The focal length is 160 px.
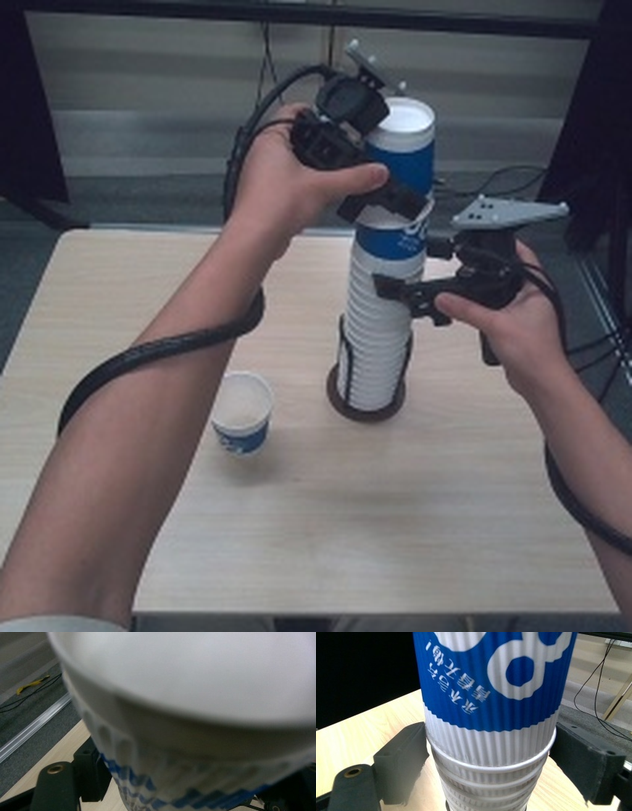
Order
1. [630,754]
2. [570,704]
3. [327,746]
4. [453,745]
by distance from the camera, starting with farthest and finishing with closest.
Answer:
[570,704]
[630,754]
[327,746]
[453,745]

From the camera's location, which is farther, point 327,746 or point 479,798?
point 327,746

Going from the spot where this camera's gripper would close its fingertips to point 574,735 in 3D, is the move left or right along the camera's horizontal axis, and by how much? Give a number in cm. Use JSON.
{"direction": "right", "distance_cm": 4.0}

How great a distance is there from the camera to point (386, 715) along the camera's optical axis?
51.1cm

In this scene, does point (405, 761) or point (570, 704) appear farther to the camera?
point (570, 704)

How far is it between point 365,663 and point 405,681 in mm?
160

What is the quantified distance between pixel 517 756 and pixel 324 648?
0.699m

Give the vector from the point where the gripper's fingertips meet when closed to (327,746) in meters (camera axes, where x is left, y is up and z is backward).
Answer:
(0.393, -0.060, -0.310)

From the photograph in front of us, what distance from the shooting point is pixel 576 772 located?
7.8 cm

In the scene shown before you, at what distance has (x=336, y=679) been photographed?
0.561 meters

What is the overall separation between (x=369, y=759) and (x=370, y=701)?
370 millimetres

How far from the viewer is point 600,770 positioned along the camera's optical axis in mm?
65

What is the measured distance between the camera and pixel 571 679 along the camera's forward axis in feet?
4.775

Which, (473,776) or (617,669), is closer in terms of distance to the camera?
(473,776)

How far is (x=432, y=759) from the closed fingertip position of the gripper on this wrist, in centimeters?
29.9

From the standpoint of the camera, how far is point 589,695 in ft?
4.668

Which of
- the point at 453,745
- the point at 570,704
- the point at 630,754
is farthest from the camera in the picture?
the point at 570,704

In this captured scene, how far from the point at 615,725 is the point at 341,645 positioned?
1.831m

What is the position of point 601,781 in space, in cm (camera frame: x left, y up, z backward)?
(-5.2, -2.5, -6.6)

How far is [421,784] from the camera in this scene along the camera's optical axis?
1.099 feet

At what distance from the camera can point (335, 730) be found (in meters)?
0.466

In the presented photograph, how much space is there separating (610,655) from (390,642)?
1.436 m

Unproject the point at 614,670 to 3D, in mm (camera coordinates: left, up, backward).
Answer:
(-1055, 380, -1204)

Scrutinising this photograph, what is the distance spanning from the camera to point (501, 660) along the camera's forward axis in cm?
4.2

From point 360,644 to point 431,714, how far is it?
26.40 inches

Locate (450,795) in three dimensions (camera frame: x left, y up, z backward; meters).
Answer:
(0.013, -0.043, -0.092)

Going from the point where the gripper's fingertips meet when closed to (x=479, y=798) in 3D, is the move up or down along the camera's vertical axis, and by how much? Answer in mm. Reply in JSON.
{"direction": "down", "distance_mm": 31}
